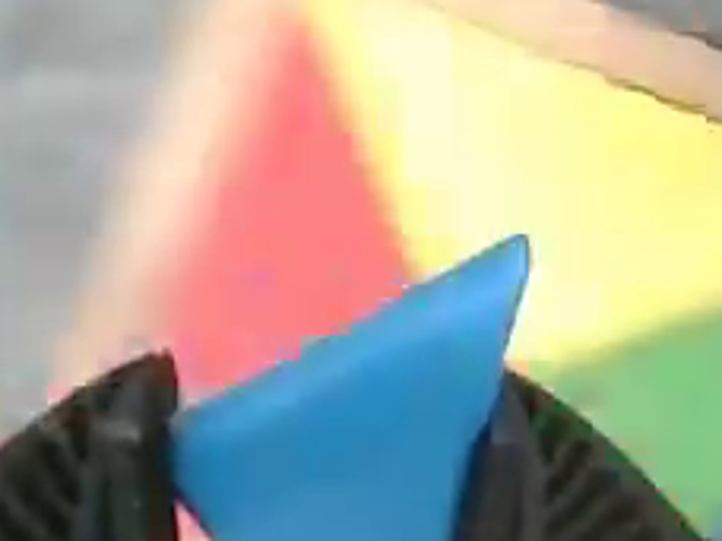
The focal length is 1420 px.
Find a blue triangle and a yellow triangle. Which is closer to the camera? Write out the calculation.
Blue triangle: pixel (321, 469), depth ≈ 12.0 cm
Yellow triangle: pixel (657, 207), depth ≈ 21.6 cm
Comparison: 12.0 < 21.6
Closer to the camera: blue triangle
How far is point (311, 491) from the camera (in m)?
0.12
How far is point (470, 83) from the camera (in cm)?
21.4
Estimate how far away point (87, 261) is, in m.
0.22
